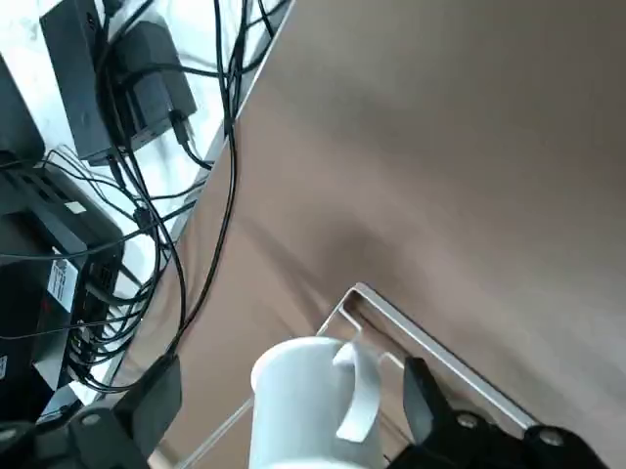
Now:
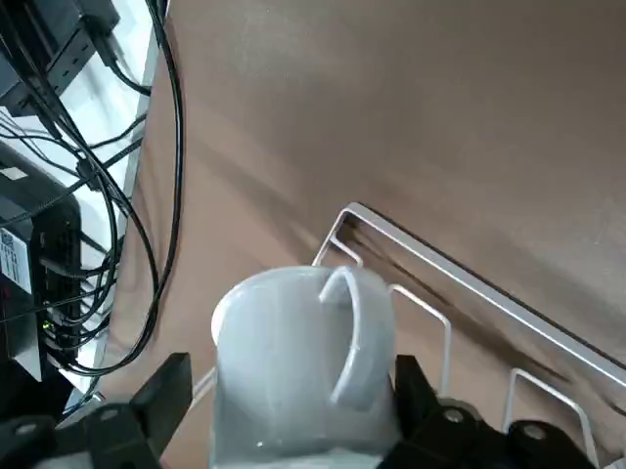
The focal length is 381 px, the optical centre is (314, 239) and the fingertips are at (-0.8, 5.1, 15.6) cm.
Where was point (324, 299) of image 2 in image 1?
[335, 363]
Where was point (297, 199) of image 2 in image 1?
[318, 272]
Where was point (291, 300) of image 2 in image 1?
[313, 363]
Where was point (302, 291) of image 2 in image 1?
[321, 357]
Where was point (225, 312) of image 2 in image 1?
[267, 369]
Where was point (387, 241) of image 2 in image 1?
[385, 318]
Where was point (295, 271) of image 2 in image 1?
[316, 341]
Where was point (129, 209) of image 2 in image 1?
[173, 253]
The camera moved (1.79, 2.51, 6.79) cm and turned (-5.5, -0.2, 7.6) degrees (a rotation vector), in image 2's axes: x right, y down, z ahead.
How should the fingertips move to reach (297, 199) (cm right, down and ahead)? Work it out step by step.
Same point in image 1: (318, 272)
Lens distortion: small
Without the rotation = (318, 272) rotated by (5.5, 0.2, -7.6) degrees = (321, 235)
Shift in y = 235 - 199 = 36 px
Pixels from centre = 235 - 239 = -4 px
Depth = (focal length * move down - pixels from centre * move ahead) / shift = (381 * 2.51 - (-4) * 6.79) / 36 = (956.31 - (-27.16)) / 36 = 983.47 / 36 = 27.3 cm
Right of the camera = (x - centre x) * depth / focal length = (297 - 314) * 27.3 / 381 = -1.2 cm
Down from the camera = (y - centre y) * depth / focal length = (199 - 239) * 27.3 / 381 = -2.9 cm
Offset = (right, down, depth) - fingertips = (-1.2, -2.9, 27.3) - (-0.8, 5.1, 15.6) = (-0.4, -8.0, 11.7) cm
Would closing now pinch that exact spot? no
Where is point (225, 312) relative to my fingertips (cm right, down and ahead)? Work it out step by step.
Same point in image 1: (267, 369)
Lens distortion: small
Without the rotation = (267, 369) rotated by (5.5, 0.2, -7.6) degrees = (284, 334)
Shift in x = 284 - 225 = 59 px
Pixels from centre = 284 - 314 = -30 px
Depth = (focal length * move right - pixels from centre * move ahead) / shift = (381 * 1.79 - (-30) * 6.79) / 59 = (681.99 - (-203.7)) / 59 = 885.69 / 59 = 15.0 cm
Right of the camera = (x - centre x) * depth / focal length = (225 - 314) * 15.0 / 381 = -3.5 cm
Down from the camera = (y - centre y) * depth / focal length = (312 - 239) * 15.0 / 381 = 2.9 cm
Offset = (right, down, depth) - fingertips = (-3.5, 2.9, 15.0) - (-0.8, 5.1, 15.6) = (-2.7, -2.2, -0.6) cm
Would closing now pinch that exact spot? no
